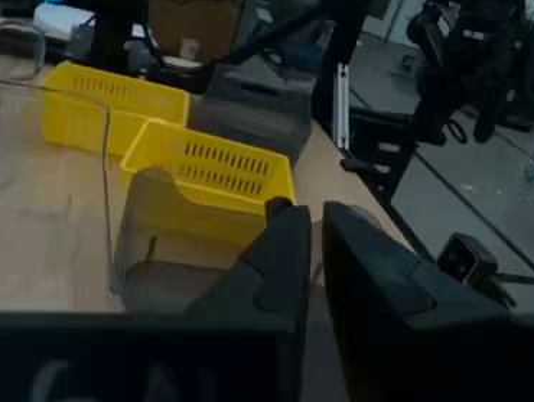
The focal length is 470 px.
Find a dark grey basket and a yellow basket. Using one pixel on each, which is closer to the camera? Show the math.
Dark grey basket: at (248, 112), depth ≈ 72.9 cm
Yellow basket: at (139, 99), depth ≈ 58.7 cm
Comparison: 58.7 < 72.9
Closer to the camera: yellow basket
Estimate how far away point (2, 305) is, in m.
0.289
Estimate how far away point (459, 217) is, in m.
2.475
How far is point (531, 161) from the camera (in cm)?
371.5
